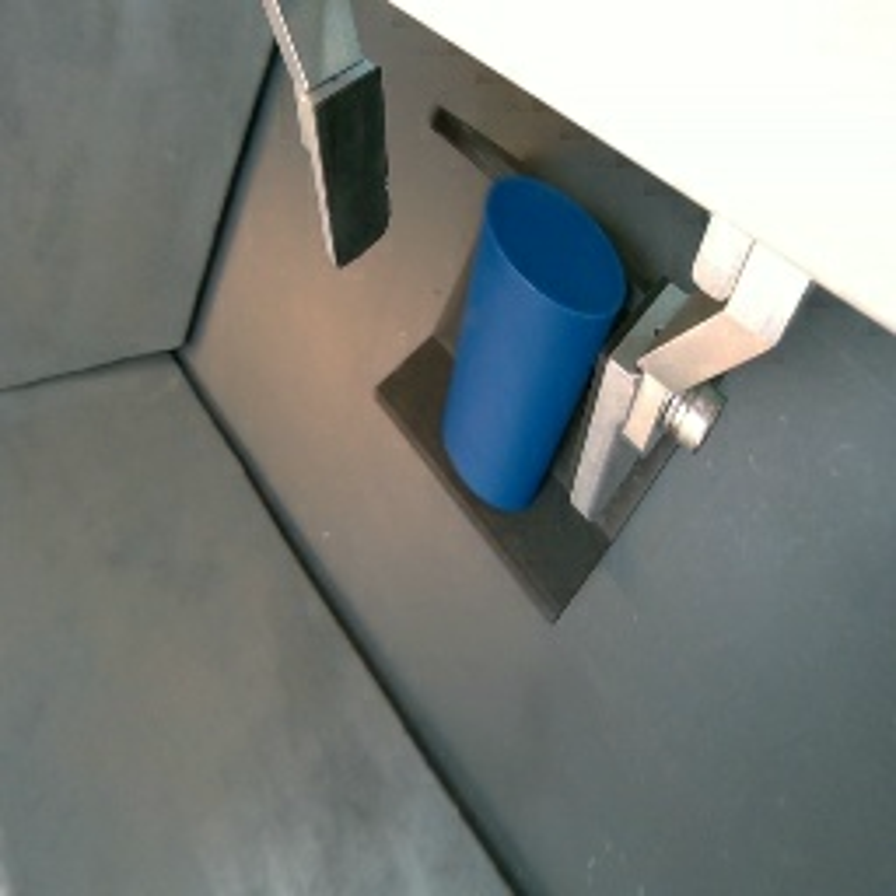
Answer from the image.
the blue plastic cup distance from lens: 6.6 inches
